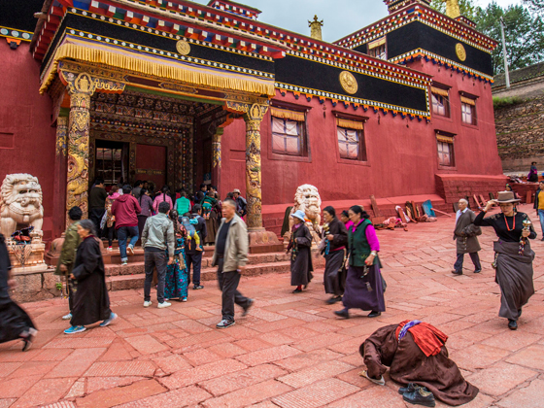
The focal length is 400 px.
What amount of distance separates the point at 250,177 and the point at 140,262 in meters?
3.19

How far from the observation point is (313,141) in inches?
513

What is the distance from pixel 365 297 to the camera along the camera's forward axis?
4.90 m

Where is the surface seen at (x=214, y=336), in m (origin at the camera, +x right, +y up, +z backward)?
(-0.61, -1.40, -4.16)

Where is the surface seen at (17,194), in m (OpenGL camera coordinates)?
(-4.21, 0.15, -6.50)

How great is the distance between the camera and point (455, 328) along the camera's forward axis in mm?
4335

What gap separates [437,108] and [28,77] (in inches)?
602

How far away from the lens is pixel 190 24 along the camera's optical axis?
7945mm

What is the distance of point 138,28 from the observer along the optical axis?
297 inches

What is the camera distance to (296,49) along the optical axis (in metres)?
12.5

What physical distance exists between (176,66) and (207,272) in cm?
414

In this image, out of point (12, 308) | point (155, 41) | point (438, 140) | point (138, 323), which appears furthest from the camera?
point (438, 140)

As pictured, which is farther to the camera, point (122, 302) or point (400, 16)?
point (400, 16)

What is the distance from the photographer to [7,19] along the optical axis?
8.32m

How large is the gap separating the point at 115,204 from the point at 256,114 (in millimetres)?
4028

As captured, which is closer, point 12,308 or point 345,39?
point 12,308

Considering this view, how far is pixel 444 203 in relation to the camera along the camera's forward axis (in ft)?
53.2

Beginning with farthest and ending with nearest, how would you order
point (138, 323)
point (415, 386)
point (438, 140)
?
point (438, 140) > point (138, 323) > point (415, 386)

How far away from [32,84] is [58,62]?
224cm

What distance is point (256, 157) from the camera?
9246mm

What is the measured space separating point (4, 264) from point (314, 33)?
15244 mm

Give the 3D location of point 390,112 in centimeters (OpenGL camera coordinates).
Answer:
(449, 350, -1516)

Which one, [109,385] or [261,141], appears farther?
[261,141]
